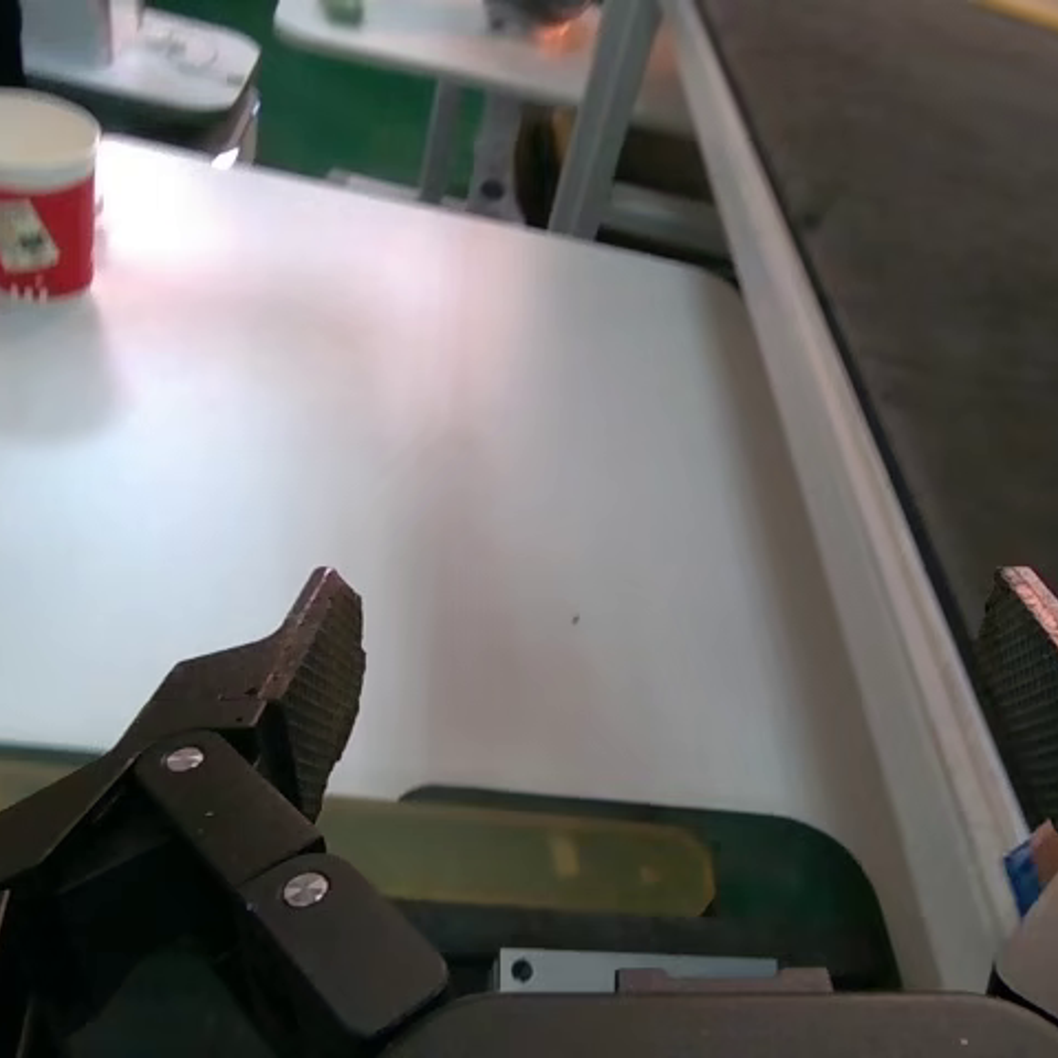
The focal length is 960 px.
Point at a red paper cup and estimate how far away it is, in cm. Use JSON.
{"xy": [27, 186], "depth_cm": 54.6}
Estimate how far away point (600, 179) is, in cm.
105.2
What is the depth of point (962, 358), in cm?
39.1
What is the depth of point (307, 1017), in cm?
7.4
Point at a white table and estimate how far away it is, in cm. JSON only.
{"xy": [327, 441], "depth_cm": 58.5}
